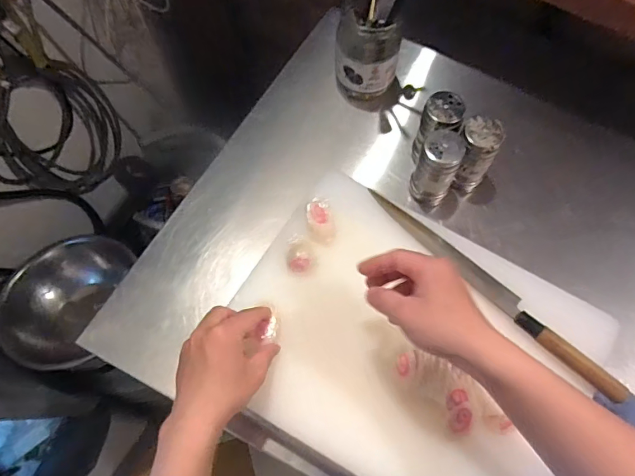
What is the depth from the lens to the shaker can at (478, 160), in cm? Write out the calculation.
Edge pixels: (488, 116), (461, 196)
Physical size across the line of sight ~ 10.8 cm
Size in pixels = sqrt((488 - 461)**2 + (196 - 116)**2) = 84 px
Focal length ~ 440 px
Depth = focal length * physical size / size in pixels = 440 * 10.8 / 84 = 56.6 cm
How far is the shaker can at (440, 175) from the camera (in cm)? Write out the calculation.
Edge pixels: (454, 131), (421, 207)
Physical size across the line of sight ~ 10.5 cm
Size in pixels = sqrt((454 - 421)**2 + (207 - 131)**2) = 83 px
Depth = focal length * physical size / size in pixels = 440 * 10.5 / 83 = 55.7 cm
